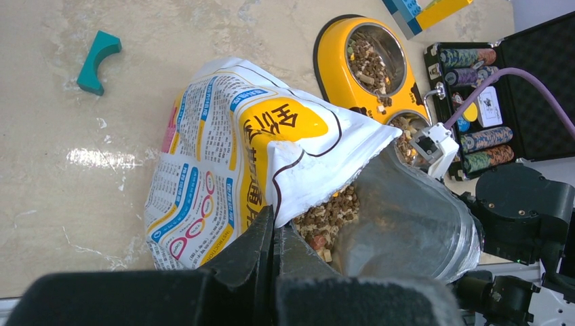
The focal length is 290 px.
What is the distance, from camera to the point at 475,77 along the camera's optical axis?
2.122 ft

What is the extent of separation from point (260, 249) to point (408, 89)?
1.779 ft

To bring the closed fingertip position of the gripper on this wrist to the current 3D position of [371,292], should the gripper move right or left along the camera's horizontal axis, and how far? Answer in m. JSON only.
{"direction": "right", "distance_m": 0.017}

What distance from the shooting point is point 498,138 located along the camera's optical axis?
0.653m

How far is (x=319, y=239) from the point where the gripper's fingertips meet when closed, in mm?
196

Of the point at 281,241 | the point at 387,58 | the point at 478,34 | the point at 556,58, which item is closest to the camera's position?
the point at 281,241

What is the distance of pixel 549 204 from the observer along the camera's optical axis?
239 millimetres

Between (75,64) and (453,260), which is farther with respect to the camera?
(75,64)

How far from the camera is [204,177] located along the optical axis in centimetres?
23.0

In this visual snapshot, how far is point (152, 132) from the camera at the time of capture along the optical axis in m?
0.401

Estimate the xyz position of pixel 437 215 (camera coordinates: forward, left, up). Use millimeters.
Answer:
(269, -135, -46)

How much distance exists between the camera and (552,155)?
0.657m

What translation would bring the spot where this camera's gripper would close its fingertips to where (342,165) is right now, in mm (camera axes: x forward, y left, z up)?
(7, -35, 24)

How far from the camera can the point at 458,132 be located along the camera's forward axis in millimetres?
602

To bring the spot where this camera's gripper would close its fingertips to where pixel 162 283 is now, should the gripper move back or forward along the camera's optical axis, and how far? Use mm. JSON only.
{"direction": "back", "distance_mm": 116}

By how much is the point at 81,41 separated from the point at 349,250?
429mm

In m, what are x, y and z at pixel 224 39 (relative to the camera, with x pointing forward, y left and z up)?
(0.457, 0.106, 0.198)

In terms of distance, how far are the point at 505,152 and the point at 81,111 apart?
31.92 inches

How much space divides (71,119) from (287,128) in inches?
13.34

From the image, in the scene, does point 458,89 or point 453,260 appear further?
point 458,89

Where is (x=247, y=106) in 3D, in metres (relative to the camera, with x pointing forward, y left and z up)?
(0.186, 0.028, 0.038)

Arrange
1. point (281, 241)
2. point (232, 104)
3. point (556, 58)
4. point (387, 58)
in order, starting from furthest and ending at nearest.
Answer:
point (556, 58), point (387, 58), point (232, 104), point (281, 241)

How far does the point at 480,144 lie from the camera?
24.61 inches

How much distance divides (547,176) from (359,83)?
1.948 feet

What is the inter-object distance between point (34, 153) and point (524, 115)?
931 mm

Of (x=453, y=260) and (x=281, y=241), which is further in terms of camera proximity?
(x=453, y=260)

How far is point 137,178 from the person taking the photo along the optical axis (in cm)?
38.8
